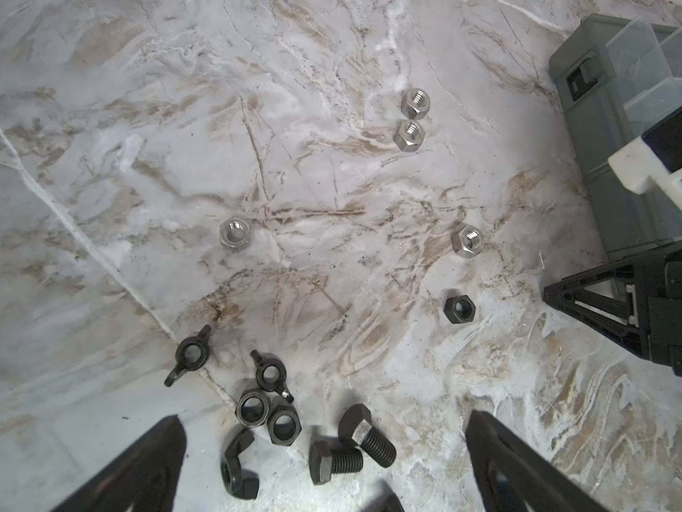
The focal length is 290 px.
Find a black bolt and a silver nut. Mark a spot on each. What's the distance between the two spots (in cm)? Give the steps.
Black bolt: pixel (356, 431), depth ≈ 18.6 cm
Silver nut: pixel (408, 139), depth ≈ 25.8 cm
Offset across the image ≈ 21.3 cm
Depth offset = 25.8 - 18.6 = 7.2 cm
Total distance = √(offset across the image² + depth offset²) = √(21.3² + 7.2²) = 22.5 cm
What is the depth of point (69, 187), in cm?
20.4
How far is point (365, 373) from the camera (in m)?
0.219
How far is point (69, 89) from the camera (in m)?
0.217
